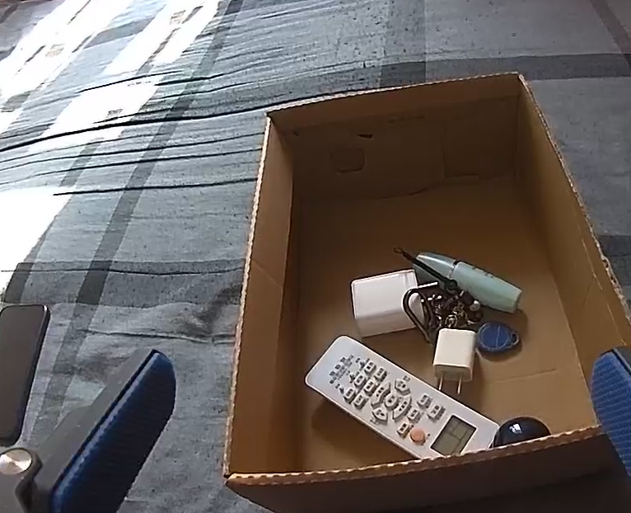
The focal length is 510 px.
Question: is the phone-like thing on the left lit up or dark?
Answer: it's dark, with nothing showing on it.

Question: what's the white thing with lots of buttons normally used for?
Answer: controlling an appliance like an air conditioner

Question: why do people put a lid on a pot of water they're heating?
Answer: it keeps the heat in so the water boils faster.

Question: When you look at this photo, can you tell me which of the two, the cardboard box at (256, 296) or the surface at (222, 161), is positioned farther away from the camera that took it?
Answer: the surface at (222, 161)

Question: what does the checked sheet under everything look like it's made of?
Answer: it looks like woven fabric, maybe cotton.

